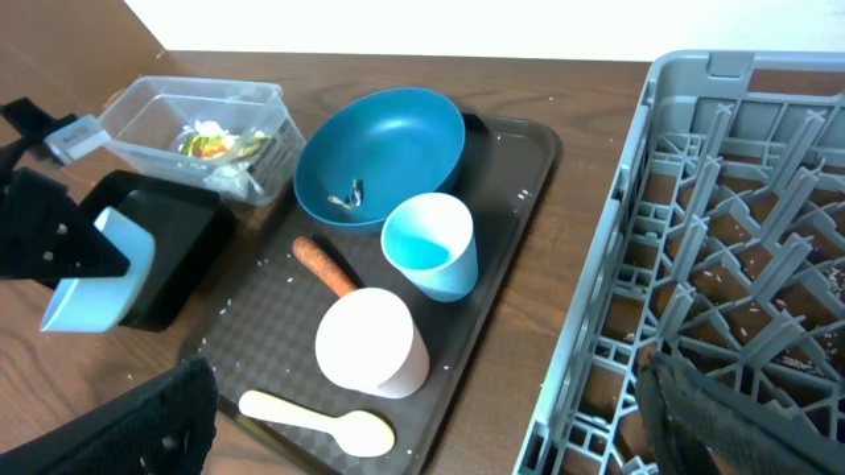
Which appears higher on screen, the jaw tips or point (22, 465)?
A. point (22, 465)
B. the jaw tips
B.

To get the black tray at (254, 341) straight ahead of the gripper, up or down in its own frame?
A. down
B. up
A.

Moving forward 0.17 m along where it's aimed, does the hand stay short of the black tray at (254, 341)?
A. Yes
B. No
A.

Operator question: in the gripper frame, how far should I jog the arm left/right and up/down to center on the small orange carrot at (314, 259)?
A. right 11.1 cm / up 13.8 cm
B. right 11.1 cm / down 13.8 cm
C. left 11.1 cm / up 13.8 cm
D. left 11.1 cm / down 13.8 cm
D.

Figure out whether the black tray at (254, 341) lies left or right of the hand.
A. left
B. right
A.

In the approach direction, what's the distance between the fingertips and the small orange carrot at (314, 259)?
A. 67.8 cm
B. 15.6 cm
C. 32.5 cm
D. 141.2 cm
C.

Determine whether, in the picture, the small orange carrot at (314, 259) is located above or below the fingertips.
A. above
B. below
A.

